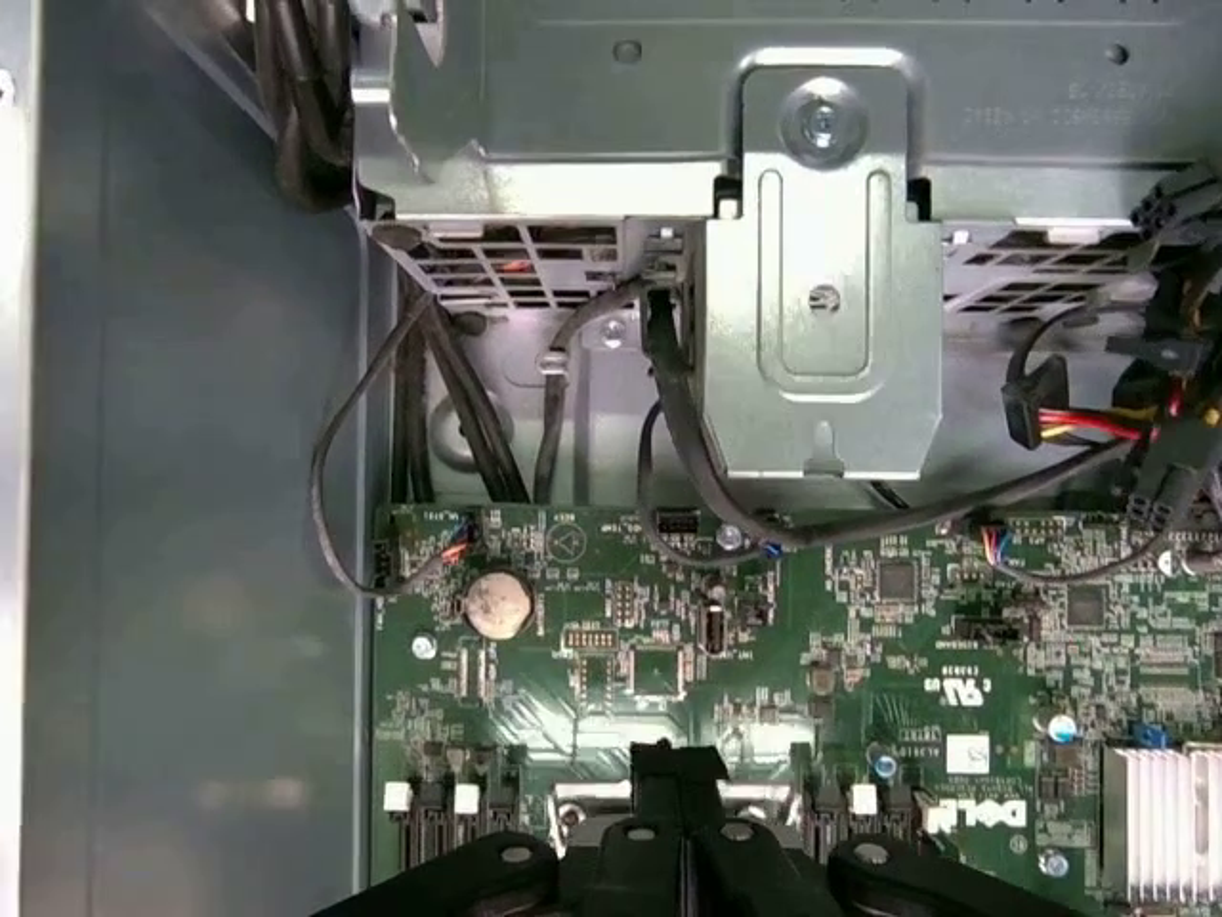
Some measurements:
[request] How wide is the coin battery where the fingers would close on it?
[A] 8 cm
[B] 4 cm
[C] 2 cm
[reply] C
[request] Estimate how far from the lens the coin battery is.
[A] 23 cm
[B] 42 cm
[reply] A
